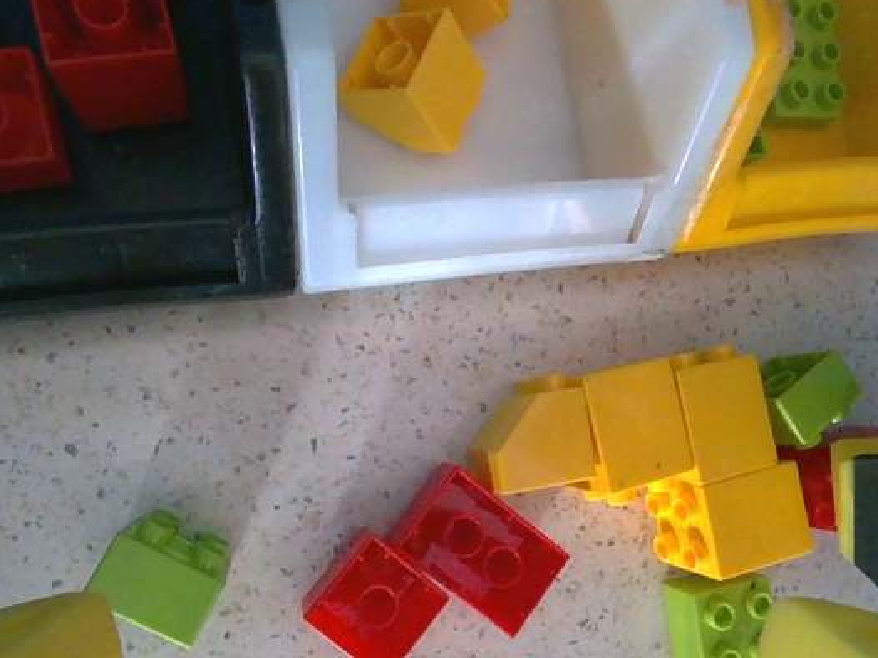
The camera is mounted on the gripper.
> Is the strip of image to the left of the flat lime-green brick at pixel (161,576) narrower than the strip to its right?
yes
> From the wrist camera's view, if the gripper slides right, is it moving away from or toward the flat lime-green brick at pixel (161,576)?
away from
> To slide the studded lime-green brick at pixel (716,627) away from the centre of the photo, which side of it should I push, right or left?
left
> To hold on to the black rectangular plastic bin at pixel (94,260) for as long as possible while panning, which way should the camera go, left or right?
left
